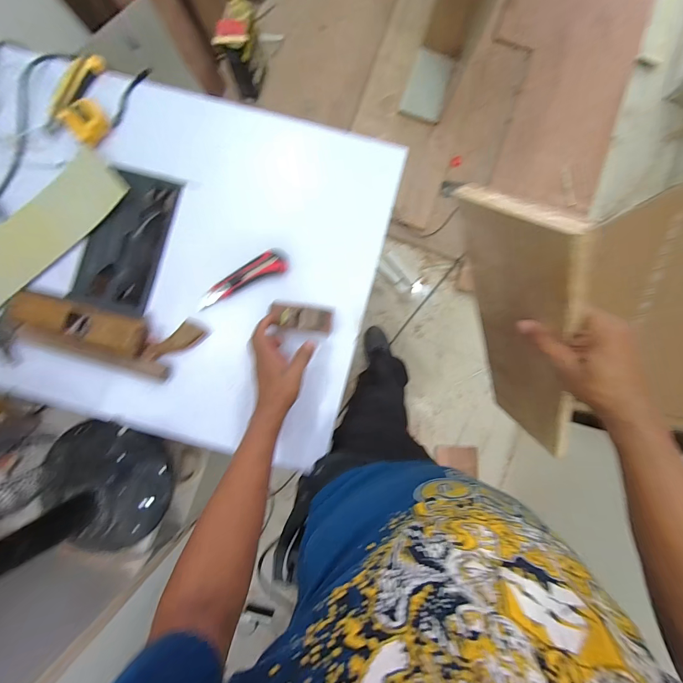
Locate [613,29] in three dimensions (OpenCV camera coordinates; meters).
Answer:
(1.188, -1.364, 1.431)

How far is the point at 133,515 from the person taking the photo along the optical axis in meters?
0.735

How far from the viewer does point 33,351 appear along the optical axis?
1.949ft

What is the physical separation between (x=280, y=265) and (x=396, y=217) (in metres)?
0.969

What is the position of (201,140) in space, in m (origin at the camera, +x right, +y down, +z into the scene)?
(-0.245, -0.352, 0.574)

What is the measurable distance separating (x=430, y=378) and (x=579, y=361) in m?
1.109

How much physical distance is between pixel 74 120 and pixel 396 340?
3.934 feet

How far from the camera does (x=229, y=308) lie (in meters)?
0.587

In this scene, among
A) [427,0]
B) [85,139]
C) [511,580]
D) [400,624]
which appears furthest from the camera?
[427,0]

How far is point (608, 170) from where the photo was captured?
4.762 feet

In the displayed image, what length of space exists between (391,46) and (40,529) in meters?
1.877

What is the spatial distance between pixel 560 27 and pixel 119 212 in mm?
1937

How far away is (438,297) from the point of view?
141.4 centimetres

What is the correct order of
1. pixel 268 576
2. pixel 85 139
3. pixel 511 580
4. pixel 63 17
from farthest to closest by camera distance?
1. pixel 63 17
2. pixel 85 139
3. pixel 268 576
4. pixel 511 580

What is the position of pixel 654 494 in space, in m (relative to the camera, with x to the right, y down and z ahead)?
(0.292, 0.143, 0.306)

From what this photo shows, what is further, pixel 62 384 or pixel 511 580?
pixel 62 384

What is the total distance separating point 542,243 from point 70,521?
3.044 feet

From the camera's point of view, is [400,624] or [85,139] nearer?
[400,624]

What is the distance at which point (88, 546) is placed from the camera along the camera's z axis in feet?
2.297

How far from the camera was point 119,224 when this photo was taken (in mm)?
614

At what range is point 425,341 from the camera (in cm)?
144.6

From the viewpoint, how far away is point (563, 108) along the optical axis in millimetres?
1397

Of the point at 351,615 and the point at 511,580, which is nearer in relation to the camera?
the point at 351,615
